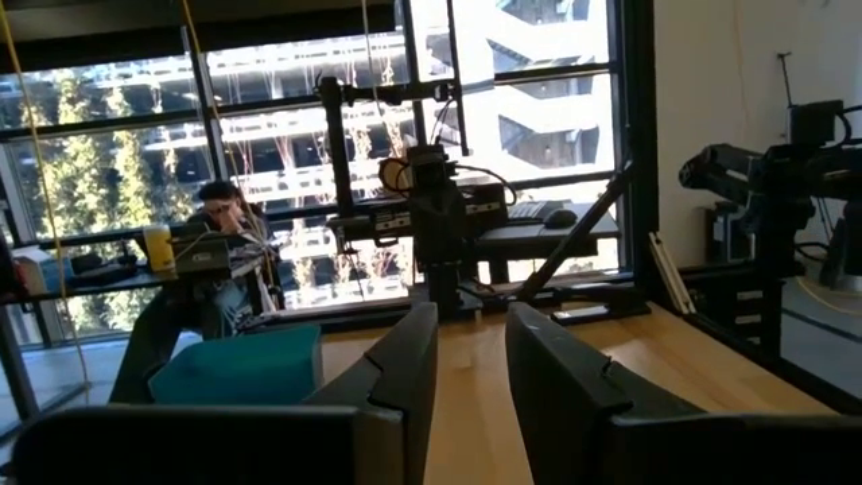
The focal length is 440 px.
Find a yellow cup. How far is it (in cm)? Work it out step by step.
Position in the image: (156, 233)
Edges: (155, 225), (163, 270)
Size in pixels = √((163 − 155)² + (270 − 225)²) = 46 px
Physical size ≈ 22.2 cm
Distance = focal length × physical size ÷ size in pixels = 440 × 22.2 ÷ 46 = 212.3 cm
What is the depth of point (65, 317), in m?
3.214
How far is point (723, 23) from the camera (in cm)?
309.1
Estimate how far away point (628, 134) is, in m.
0.766
